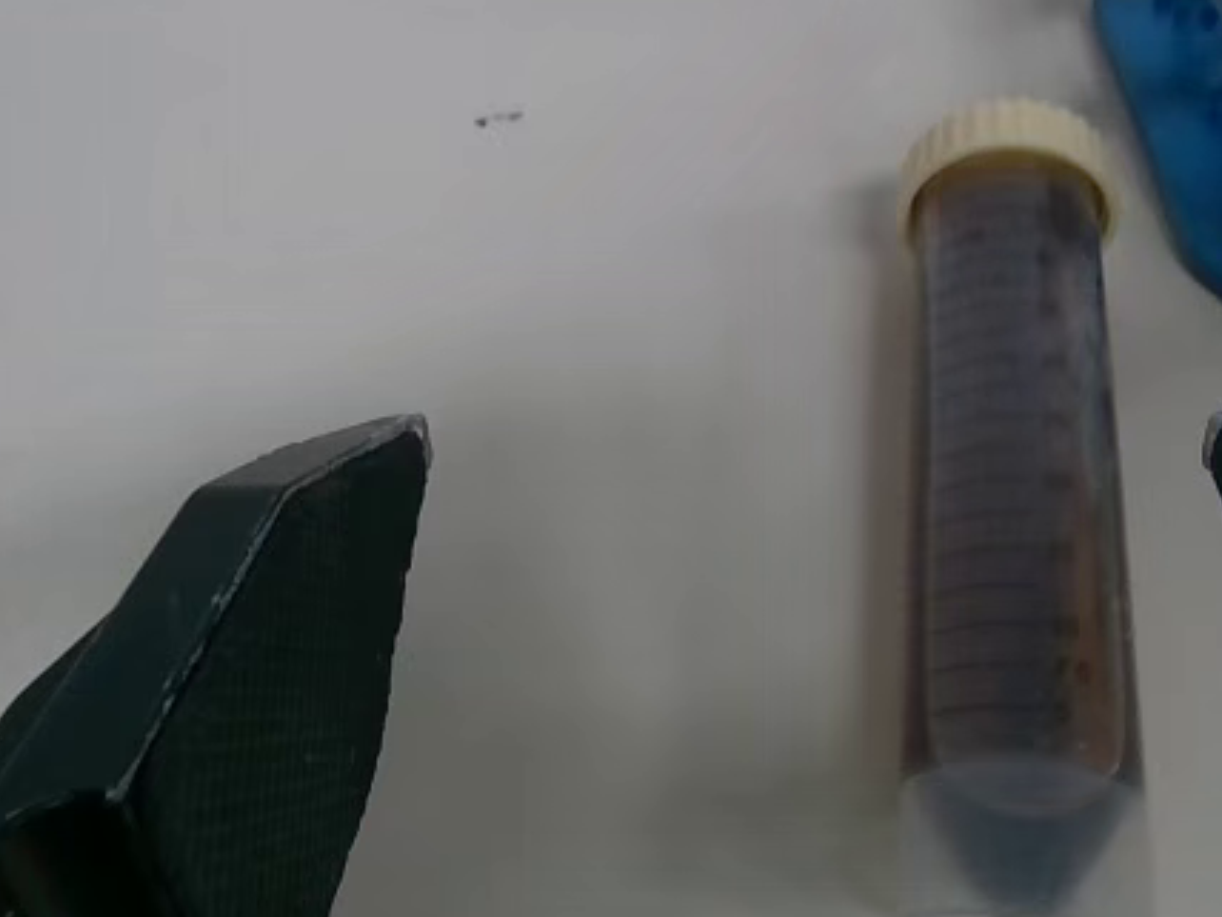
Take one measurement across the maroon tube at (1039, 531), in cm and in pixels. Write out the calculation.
True size ~ 2.6 cm
Endpoints: (905, 539), (1122, 527)
Size in pixels = sqrt((1122 - 905)**2 + (539 - 527)**2) = 217 px
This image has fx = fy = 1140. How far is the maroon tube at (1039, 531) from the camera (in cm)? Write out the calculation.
Distance = focal length * true size / size in pixels = 1140 * 2.6 / 217 = 13.7 cm
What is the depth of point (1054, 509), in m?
0.136
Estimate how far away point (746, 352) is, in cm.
18.9
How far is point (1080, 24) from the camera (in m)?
0.234
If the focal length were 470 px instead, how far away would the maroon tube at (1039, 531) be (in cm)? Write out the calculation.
Distance = focal length * true size / size in pixels = 470 * 2.6 / 217 = 5.6 cm
